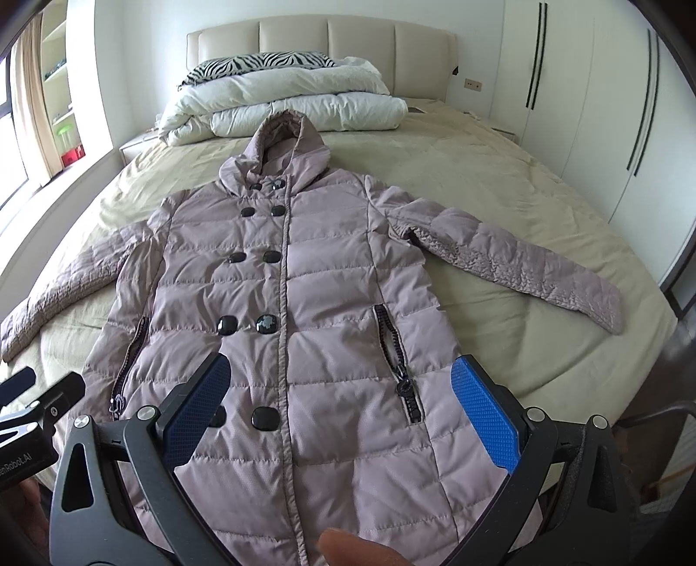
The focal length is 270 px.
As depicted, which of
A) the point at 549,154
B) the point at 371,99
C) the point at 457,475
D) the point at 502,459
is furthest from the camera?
the point at 549,154

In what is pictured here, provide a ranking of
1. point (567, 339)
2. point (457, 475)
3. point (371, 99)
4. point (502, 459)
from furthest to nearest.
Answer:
1. point (371, 99)
2. point (567, 339)
3. point (457, 475)
4. point (502, 459)

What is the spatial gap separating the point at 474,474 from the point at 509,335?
0.625 feet

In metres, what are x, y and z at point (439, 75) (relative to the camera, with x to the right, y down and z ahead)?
(0.750, -1.555, 1.504)

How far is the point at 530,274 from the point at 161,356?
0.487 metres

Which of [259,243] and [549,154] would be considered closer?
[259,243]

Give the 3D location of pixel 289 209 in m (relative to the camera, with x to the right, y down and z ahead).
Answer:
(-0.083, -0.116, 0.423)

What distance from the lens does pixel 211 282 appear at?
1.002 feet

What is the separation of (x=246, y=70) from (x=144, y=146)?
1.161m

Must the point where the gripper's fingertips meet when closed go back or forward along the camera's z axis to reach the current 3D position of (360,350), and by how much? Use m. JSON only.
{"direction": "forward", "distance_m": 0.110}

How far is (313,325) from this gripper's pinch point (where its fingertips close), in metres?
0.146

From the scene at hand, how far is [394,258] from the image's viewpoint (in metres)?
0.316

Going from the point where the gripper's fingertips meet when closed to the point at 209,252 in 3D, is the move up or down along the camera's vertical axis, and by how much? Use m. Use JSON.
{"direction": "up", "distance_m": 0.076}

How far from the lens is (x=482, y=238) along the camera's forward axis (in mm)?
368

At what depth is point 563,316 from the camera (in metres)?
0.299

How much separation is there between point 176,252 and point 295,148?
1.137 ft

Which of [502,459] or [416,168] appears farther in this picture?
[416,168]

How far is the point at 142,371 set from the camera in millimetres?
208

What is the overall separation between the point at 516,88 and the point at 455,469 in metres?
2.512

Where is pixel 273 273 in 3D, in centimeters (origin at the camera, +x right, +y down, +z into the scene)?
(-8.0, -0.9, 31.7)

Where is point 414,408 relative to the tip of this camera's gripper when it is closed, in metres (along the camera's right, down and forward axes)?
(0.061, 0.070, 0.073)

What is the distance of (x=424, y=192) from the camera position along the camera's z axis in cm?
60.6

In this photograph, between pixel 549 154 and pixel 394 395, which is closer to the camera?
pixel 394 395

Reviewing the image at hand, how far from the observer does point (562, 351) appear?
0.876 feet

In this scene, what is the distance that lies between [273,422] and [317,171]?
0.444 metres

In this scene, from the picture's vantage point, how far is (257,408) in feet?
0.666

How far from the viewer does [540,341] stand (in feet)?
0.926
